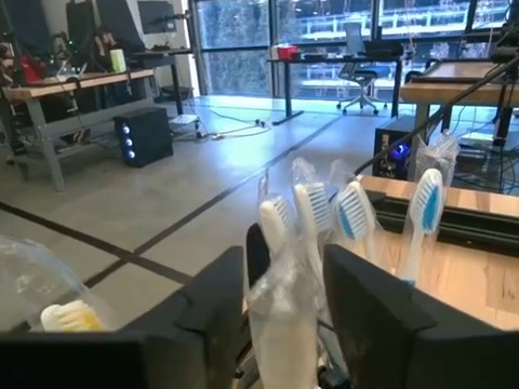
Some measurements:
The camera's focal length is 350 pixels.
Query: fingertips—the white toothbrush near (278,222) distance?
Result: 2.5 inches
